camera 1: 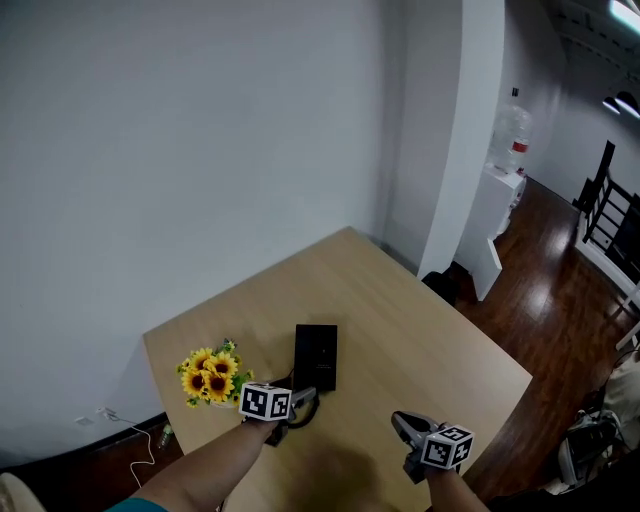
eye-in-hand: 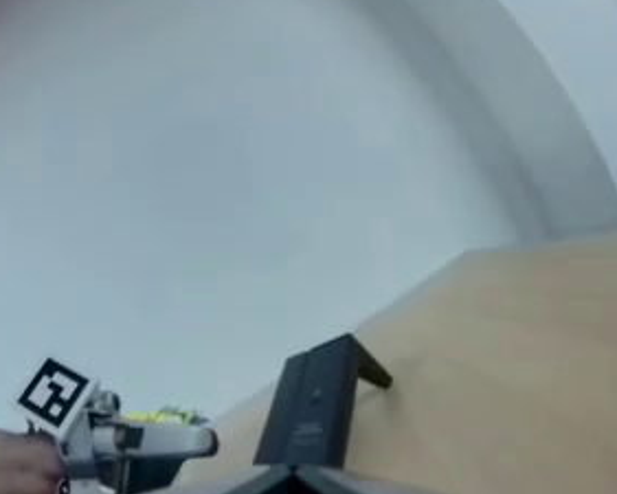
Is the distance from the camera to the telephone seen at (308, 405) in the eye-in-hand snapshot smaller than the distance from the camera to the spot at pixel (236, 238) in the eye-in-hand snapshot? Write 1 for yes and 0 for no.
1
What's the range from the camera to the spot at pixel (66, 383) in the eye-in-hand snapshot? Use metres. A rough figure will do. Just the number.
0.23
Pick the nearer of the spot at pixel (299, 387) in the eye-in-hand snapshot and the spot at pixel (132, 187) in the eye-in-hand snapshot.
spot at pixel (299, 387) in the eye-in-hand snapshot
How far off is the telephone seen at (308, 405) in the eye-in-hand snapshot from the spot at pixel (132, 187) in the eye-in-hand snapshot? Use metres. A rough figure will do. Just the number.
0.69
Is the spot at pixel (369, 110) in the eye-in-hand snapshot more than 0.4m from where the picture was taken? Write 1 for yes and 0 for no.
1
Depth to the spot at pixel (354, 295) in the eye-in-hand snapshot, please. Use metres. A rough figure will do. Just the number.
0.79
